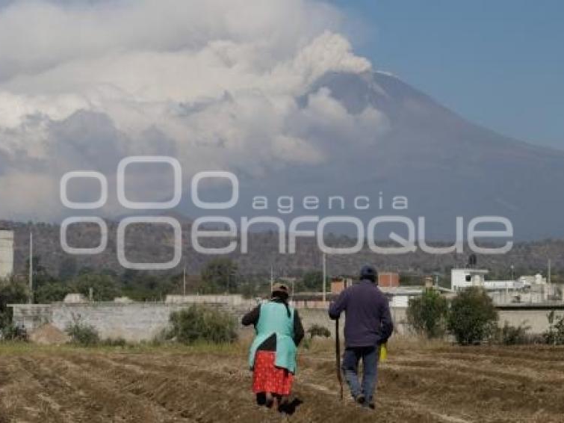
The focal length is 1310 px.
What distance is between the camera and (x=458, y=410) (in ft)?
75.6

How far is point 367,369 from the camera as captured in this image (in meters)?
19.7

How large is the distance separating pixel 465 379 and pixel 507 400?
4.71 meters

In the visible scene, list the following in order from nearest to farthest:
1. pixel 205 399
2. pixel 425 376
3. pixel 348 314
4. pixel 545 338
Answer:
pixel 348 314, pixel 205 399, pixel 425 376, pixel 545 338

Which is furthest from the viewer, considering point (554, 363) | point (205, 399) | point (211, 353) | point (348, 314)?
point (211, 353)

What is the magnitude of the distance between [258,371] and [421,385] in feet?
32.0

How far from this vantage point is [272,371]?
19.2 meters

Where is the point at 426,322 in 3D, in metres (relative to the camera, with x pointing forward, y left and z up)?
(77.07, -8.50, -6.50)

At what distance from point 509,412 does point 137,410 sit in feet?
20.9

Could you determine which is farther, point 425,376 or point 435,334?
point 435,334

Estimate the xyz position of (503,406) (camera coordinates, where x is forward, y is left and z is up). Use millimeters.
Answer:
(23549, -3959, -3498)

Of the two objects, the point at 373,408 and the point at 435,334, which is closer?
the point at 373,408

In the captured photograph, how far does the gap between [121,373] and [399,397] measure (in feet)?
32.6

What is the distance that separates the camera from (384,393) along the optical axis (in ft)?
90.1

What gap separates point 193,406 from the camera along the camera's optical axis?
23.2 m

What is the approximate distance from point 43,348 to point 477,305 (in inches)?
999

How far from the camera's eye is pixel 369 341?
19371mm

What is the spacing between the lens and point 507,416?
846 inches

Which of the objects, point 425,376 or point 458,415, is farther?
point 425,376

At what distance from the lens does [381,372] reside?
31.9 m

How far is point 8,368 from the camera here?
38310mm

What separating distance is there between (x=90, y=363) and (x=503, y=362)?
12396mm

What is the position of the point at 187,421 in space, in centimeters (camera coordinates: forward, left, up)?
(2100, 152, -336)
